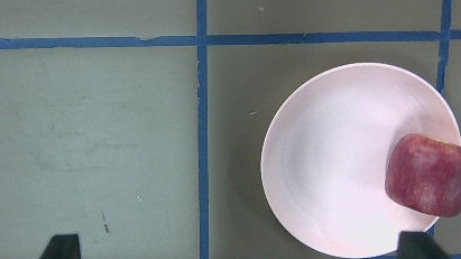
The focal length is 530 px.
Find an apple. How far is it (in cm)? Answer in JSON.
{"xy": [429, 175], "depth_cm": 46.9}
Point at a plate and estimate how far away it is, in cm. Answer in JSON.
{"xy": [331, 160], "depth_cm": 53.7}
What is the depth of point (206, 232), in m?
0.554
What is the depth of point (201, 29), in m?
0.513
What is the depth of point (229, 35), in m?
0.514
